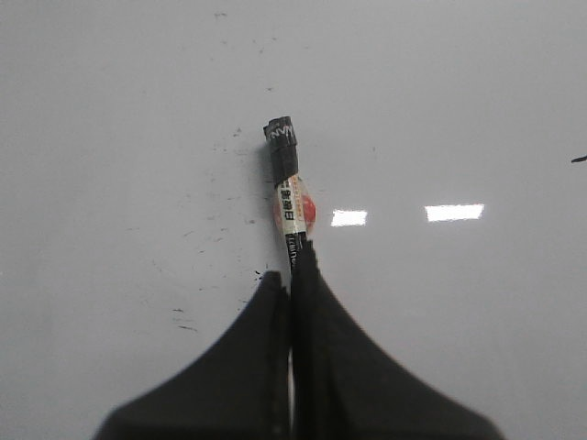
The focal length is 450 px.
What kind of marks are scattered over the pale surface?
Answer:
small dark scuffs or streaks
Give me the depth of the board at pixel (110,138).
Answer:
About 33.8 cm.
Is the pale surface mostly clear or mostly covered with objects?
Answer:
mostly clear
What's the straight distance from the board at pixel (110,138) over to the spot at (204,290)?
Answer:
About 13.3 cm.
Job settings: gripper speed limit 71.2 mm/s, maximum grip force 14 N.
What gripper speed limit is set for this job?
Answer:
71.2 mm/s
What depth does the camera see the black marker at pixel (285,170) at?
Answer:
About 30.5 cm.
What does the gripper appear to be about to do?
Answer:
pick up the marker
